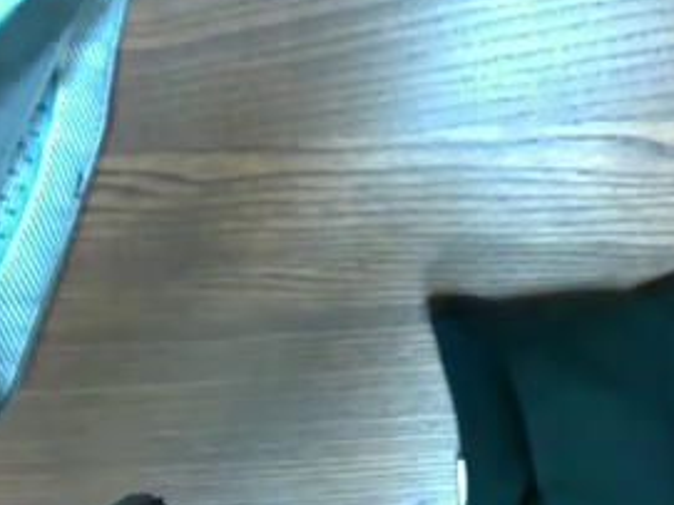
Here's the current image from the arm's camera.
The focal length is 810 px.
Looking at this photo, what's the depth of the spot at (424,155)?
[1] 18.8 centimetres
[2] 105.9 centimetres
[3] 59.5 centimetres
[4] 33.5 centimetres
[4]

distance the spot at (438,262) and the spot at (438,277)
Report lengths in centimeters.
0.7 centimetres.

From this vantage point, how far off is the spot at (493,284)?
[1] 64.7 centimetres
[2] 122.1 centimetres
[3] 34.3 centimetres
[3]

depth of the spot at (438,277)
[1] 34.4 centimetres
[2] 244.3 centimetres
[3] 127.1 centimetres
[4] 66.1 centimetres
[1]

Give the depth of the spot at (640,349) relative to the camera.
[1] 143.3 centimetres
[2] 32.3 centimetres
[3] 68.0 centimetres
[2]

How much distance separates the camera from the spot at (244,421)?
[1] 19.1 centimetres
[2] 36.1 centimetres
[2]

